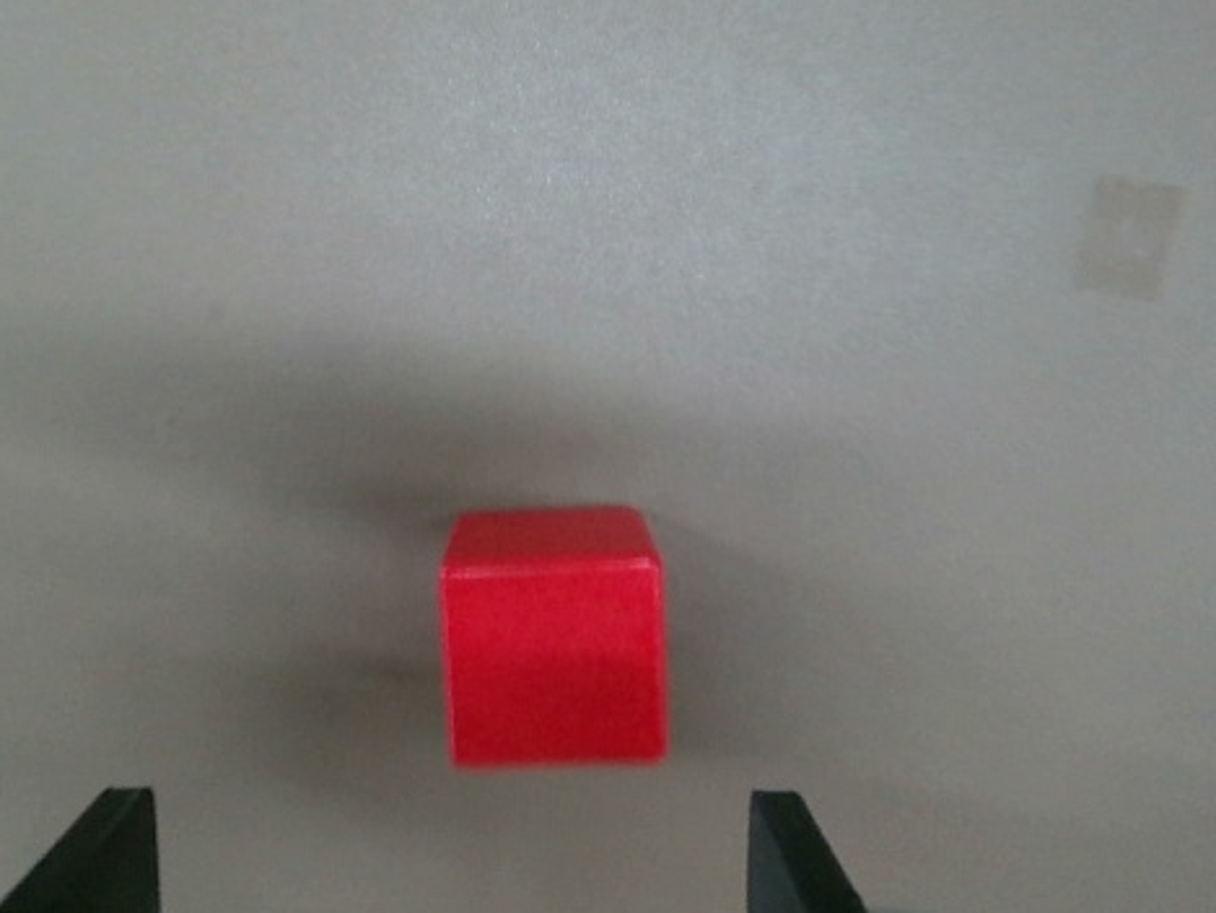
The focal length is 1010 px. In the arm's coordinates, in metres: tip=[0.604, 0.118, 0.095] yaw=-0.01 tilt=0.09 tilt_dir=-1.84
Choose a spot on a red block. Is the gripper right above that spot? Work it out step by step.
Red block: at (558, 636)
Where the gripper would land: (478, 670)
Gap right in the picture ≈ 0.018 m
Gap up in the picture ≈ 0.007 m
Picture right, in the arm's axes = (cos(yaw), sin(yaw)) = (cos(-0.01), sin(-0.01)) = (1.000, -0.010)
Picture up, in the arm's axes = (-sin(yaw), cos(yaw)) = (0.010, 1.000)
Move = gap right × picture right + gap up × picture up = 0.018 × (1.000, -0.010) + 0.007 × (0.010, 1.000) = (0.018, 0.007) m
Goal = tip + move = (0.604, 0.118) + (0.018, 0.007) = (0.622, 0.125) m
Distance to move = √(0.018² + 0.007²) = 0.019 m
Lined up (within 0.02 m)? 0.019 < 0.02, so yes
